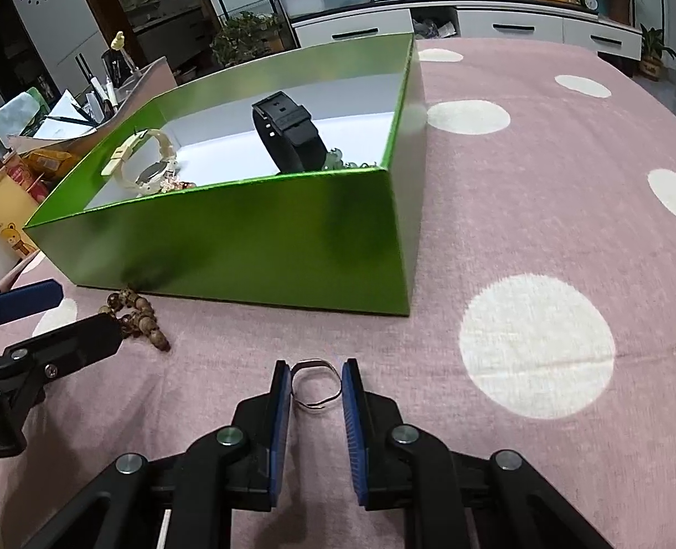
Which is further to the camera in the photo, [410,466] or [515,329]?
[515,329]

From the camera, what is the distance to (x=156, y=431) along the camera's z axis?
0.437 ft

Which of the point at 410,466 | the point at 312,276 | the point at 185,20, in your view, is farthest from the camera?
the point at 185,20

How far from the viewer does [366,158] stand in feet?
0.752

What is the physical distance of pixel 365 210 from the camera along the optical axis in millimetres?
102

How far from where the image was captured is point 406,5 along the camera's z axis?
1261 millimetres

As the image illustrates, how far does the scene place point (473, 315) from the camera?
0.453ft

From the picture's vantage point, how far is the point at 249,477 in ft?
0.218

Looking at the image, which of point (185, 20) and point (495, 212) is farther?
point (185, 20)

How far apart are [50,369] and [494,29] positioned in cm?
196.0

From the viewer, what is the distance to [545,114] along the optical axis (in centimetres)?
23.2

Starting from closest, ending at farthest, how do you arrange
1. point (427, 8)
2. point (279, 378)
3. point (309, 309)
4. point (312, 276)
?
point (279, 378) < point (312, 276) < point (309, 309) < point (427, 8)

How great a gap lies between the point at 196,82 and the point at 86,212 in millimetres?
208

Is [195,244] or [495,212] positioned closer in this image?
[195,244]

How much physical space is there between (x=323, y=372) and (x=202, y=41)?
4092 mm

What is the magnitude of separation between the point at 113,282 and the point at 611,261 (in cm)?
30.0

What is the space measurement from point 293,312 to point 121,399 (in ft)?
0.355

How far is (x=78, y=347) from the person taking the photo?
0.099m

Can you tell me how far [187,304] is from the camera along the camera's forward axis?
0.598ft

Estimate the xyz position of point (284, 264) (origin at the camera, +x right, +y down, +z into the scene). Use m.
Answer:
(-0.021, -0.004, 0.133)

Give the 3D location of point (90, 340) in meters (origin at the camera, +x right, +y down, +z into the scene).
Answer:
(-0.097, 0.026, 0.107)

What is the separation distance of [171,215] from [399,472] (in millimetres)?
120

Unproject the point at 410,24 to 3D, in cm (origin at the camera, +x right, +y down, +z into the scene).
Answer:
(38.0, -125.0, 133.9)
